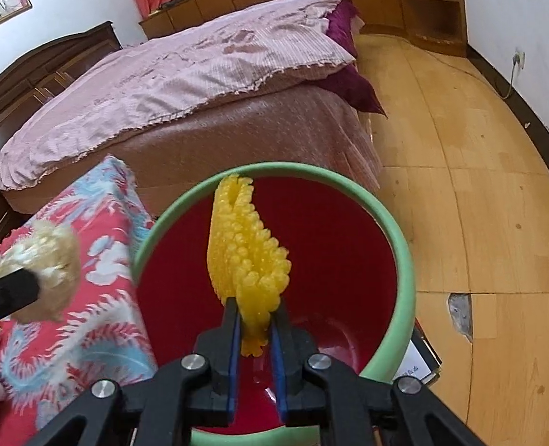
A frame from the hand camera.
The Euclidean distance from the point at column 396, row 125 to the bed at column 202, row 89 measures 88.3 centimeters.
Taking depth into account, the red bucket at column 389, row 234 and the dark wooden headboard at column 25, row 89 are 257.3 centimeters apart.
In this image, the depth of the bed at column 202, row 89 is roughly 64.0 centimeters.
